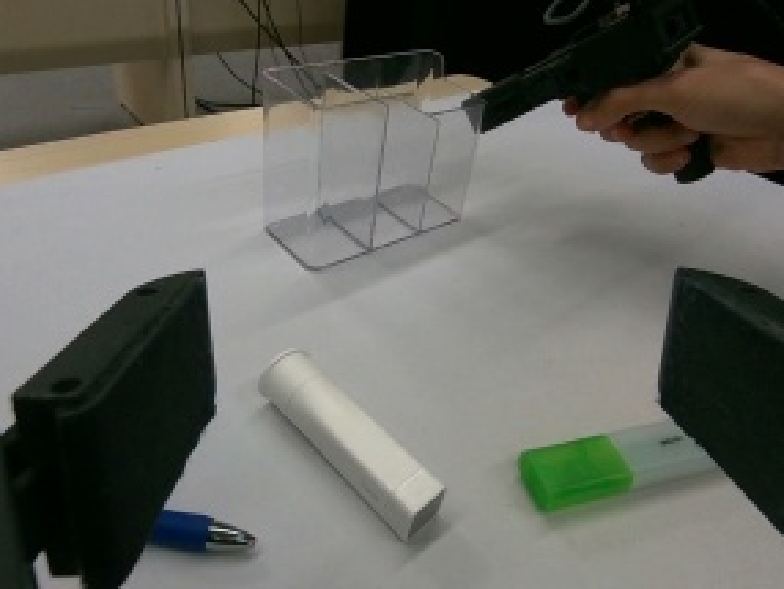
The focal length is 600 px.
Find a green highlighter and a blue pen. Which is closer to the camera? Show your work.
Green highlighter: at (579, 472), depth ≈ 23.6 cm
Blue pen: at (185, 530), depth ≈ 20.4 cm
Comparison: 20.4 < 23.6
Answer: blue pen
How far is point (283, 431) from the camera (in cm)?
25.4
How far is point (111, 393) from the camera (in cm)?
6.4
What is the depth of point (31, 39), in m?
1.43
